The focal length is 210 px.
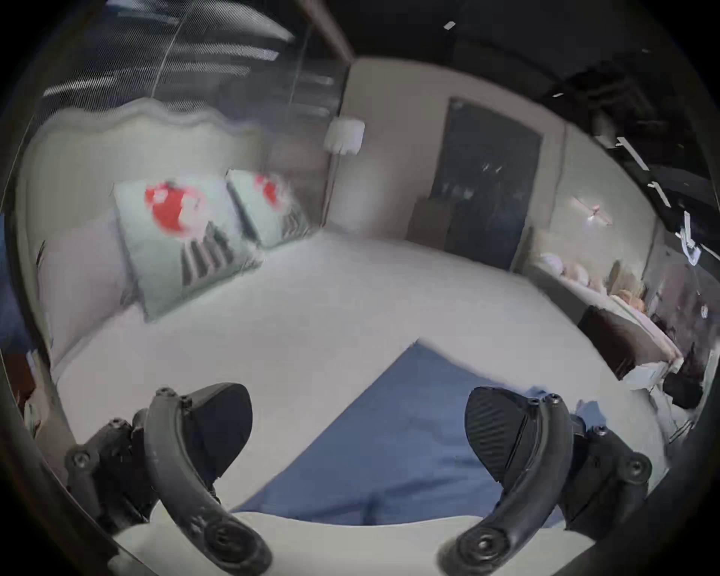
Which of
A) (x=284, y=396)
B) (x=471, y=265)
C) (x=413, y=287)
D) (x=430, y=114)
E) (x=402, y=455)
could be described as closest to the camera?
(x=402, y=455)

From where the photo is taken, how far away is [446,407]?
1.013ft

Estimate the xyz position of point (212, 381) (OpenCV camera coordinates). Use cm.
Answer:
(-24.5, 15.6, 27.6)

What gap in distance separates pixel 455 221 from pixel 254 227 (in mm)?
2537

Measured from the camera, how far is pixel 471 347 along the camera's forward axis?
0.470 meters

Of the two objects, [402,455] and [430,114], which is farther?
[430,114]

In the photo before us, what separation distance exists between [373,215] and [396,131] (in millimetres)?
1175

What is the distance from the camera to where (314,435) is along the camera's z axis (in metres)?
0.244

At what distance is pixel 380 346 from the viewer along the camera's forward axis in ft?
1.428

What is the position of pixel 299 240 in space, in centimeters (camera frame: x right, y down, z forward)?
(-30.2, -22.9, 100.1)

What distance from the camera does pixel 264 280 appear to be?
0.603 metres

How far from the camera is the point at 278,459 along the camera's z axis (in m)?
0.200

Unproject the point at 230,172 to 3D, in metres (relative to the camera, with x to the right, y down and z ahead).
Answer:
(-0.580, -0.511, 0.742)

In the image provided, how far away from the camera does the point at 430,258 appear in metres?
1.116

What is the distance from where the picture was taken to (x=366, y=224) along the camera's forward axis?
9.070 ft

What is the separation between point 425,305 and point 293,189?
1733 mm

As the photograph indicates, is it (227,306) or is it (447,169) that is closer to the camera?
(227,306)

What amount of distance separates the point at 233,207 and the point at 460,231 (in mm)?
2666

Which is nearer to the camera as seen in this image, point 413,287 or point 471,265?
point 413,287

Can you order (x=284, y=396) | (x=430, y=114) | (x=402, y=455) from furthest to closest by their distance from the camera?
(x=430, y=114), (x=284, y=396), (x=402, y=455)

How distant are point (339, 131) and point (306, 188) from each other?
2.241 ft

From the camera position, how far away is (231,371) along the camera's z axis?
30.6cm

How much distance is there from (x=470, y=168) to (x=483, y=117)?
0.783 meters
